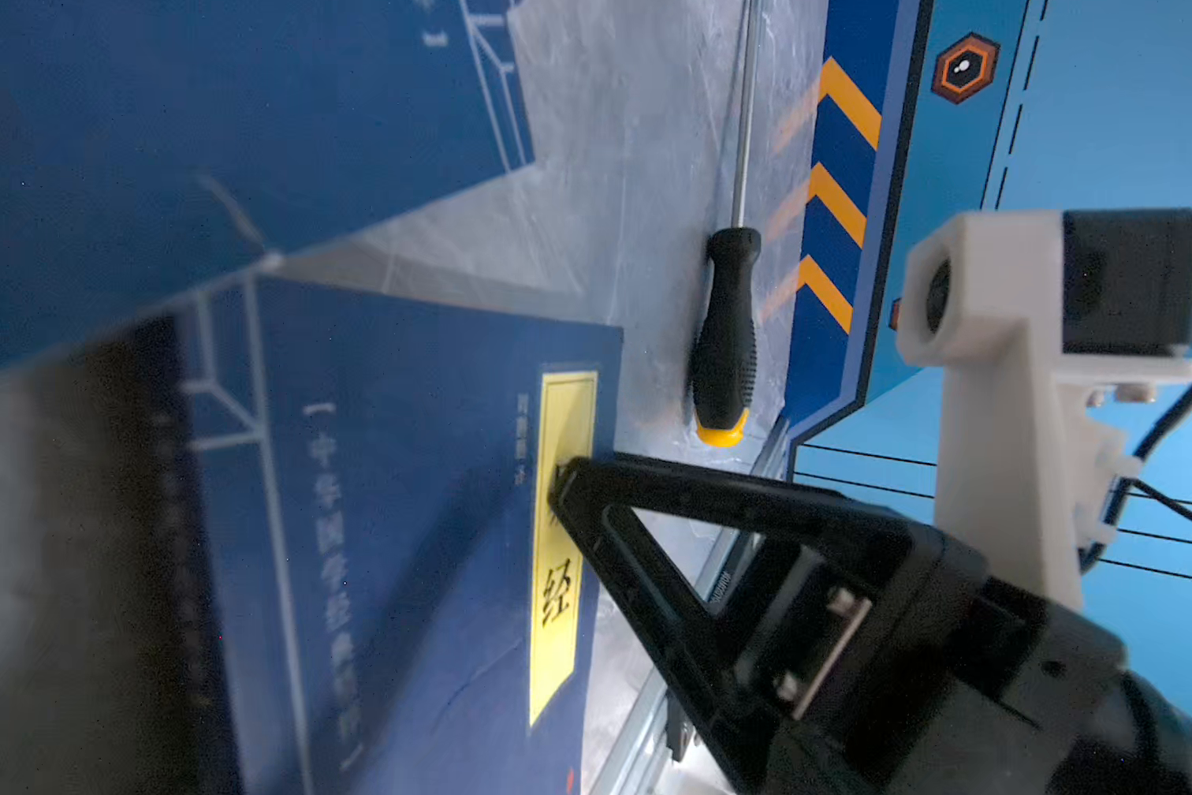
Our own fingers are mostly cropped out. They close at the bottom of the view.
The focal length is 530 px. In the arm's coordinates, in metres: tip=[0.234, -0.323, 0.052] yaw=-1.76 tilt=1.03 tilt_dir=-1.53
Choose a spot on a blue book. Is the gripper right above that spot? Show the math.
Blue book: pixel (367, 794)
Going straight down, the gripper lands at: (422, 699)
Error right in the image ~ -0.016 m
Error up in the image ~ -0.009 m
Image right, in the arm's axes = (cos(yaw), sin(yaw)) = (cos(-1.76), sin(-1.76)) = (-0.188, -0.982)
Image up, in the arm's axes = (-sin(yaw), cos(yaw)) = (0.982, -0.188)
Move = error right * image right + error up * image up = -0.016 * (-0.188, -0.982) + (-0.009) * (0.982, -0.188) = (-0.006, 0.017) m
Target = tip + move = (0.234, -0.323) + (-0.006, 0.017) = (0.228, -0.306) m
Distance to move = sqrt((-0.006)**2 + 0.017**2) = 0.018 m
Lined up (within 0.02 m)? 0.018 < 0.02, so yes
